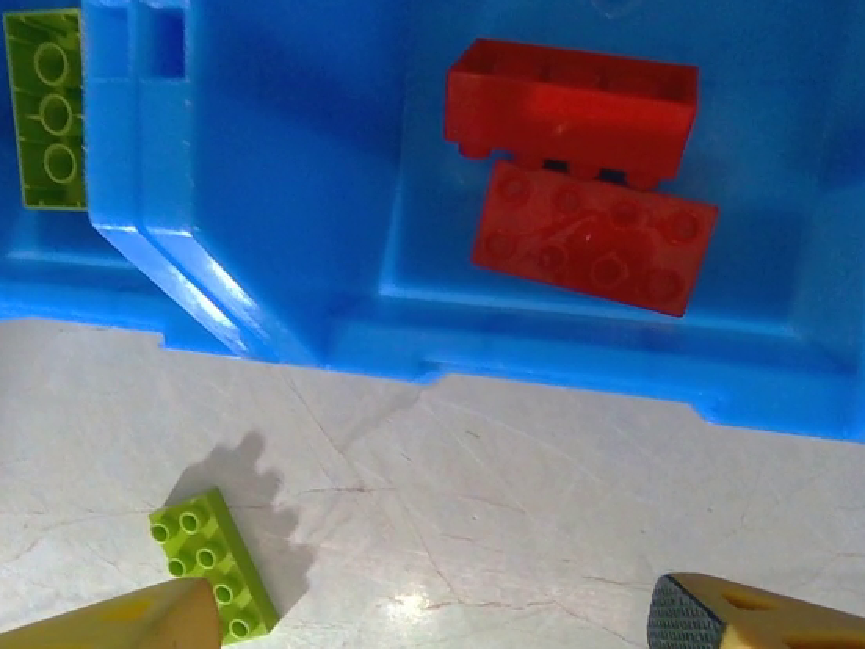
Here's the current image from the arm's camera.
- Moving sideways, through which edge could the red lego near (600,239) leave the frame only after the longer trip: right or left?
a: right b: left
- b
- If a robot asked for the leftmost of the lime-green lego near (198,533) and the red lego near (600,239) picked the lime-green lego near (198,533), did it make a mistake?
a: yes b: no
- b
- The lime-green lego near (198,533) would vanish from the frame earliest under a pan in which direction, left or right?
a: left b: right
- b
